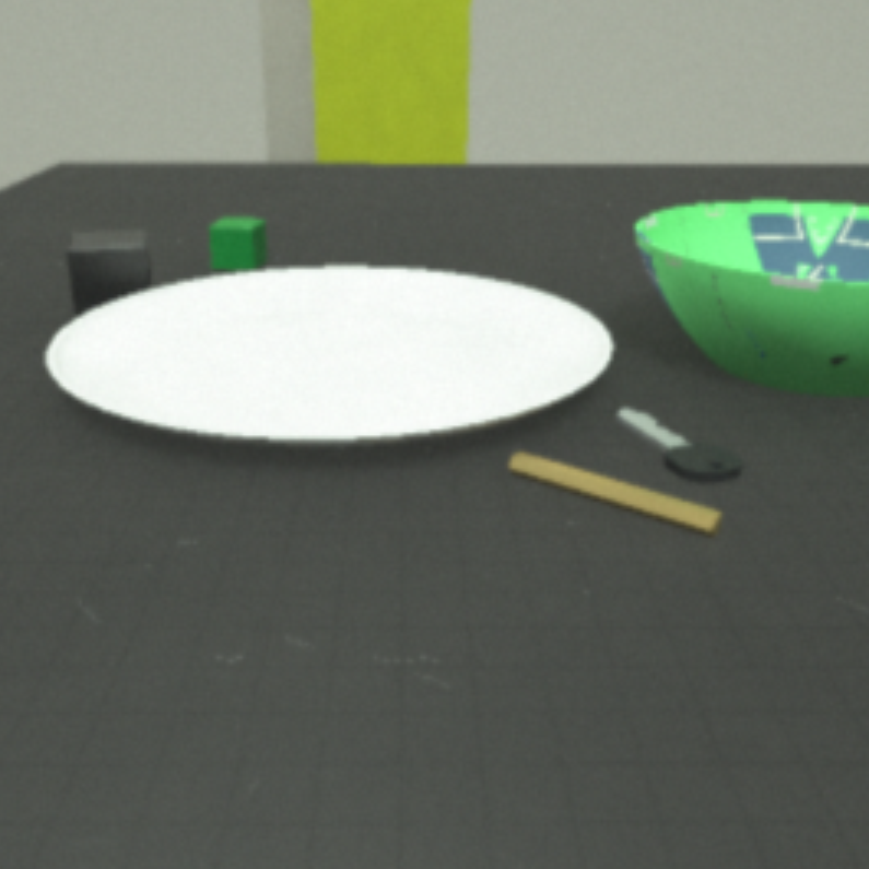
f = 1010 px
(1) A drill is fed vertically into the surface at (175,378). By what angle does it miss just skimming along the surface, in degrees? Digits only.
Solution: 90
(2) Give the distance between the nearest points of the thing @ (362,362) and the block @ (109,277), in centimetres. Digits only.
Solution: 1
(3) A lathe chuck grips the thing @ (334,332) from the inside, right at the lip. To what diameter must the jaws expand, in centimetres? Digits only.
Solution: 19
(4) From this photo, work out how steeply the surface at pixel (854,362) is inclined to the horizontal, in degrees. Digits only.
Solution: 51
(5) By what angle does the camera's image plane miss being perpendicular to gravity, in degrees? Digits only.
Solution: 67
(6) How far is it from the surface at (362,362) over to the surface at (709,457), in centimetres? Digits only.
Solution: 13
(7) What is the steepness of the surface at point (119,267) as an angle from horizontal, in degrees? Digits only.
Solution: 89
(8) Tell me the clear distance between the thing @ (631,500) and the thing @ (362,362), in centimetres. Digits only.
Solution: 1
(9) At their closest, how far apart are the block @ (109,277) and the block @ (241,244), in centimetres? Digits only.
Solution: 6
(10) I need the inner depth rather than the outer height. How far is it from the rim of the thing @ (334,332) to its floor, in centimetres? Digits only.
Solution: 1
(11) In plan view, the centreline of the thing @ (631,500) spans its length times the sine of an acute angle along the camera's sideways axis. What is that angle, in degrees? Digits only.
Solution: 53
